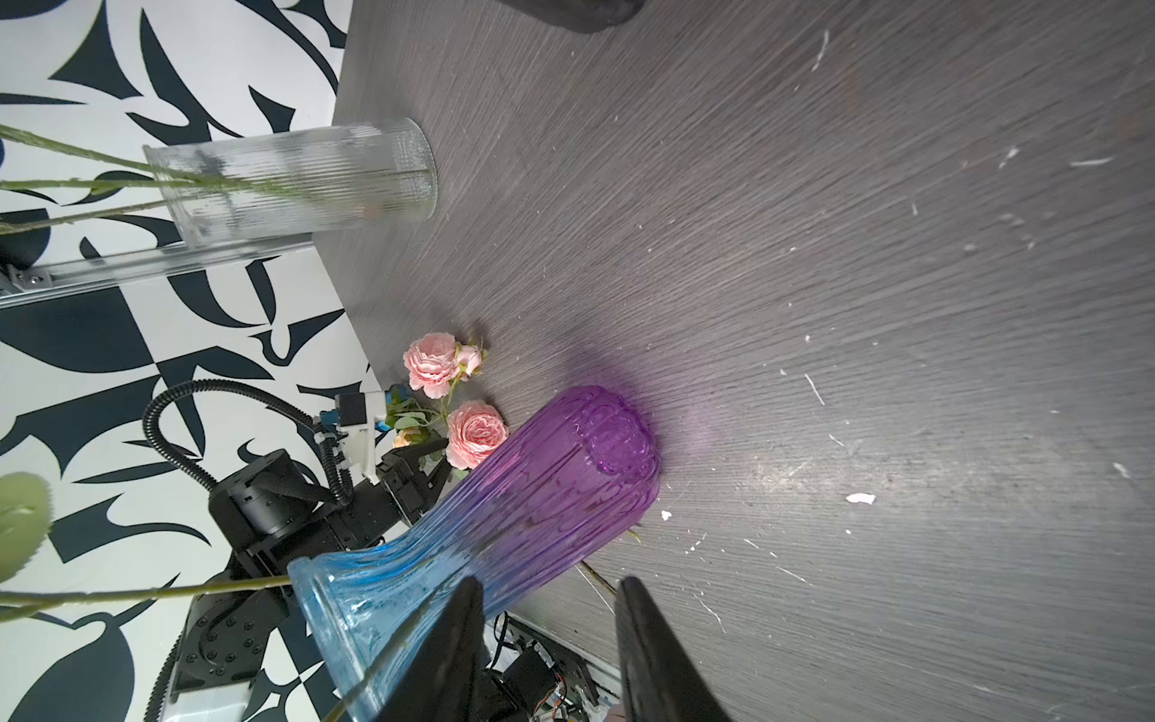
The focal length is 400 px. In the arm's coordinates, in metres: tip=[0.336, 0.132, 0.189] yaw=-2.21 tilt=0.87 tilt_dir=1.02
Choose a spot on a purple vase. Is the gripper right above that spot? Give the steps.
Purple vase: pixel (563, 487)
Going straight down, the gripper lands at: (824, 349)
Gap right in the picture ≈ -0.093 m
Gap up in the picture ≈ -0.103 m
Picture right, in the arm's axes = (cos(yaw), sin(yaw)) = (cos(-2.21), sin(-2.21)) = (-0.597, -0.803)
Picture up, in the arm's axes = (-sin(yaw), cos(yaw)) = (0.803, -0.597)
Move = gap right · picture right + gap up · picture up = -0.093 · (-0.597, -0.803) + (-0.103) · (0.803, -0.597) = (-0.027, 0.136) m
New position = tip + move = (0.336, 0.132) + (-0.027, 0.136) = (0.309, 0.268) m
Length of the move = √((-0.027)² + 0.136²) = 0.139 m
Lined up (within 0.02 m)? 0.139 ≥ 0.02, so no
